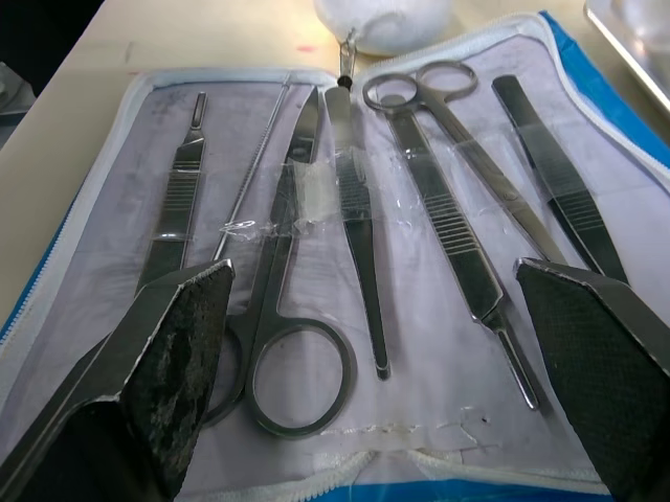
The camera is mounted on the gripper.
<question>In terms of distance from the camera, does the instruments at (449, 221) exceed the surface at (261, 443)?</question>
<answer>yes</answer>
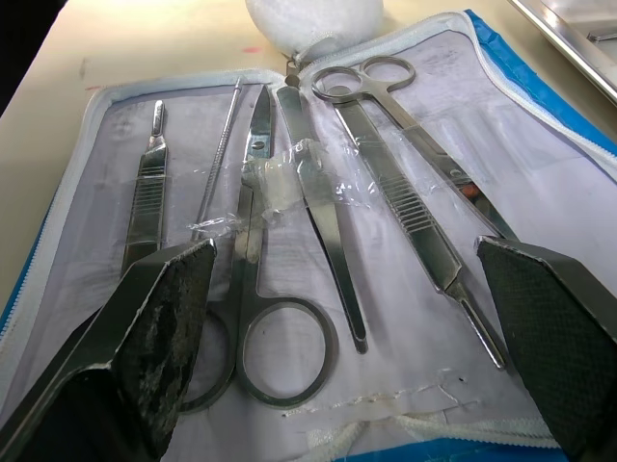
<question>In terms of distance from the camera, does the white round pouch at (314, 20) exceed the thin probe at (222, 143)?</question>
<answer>yes</answer>
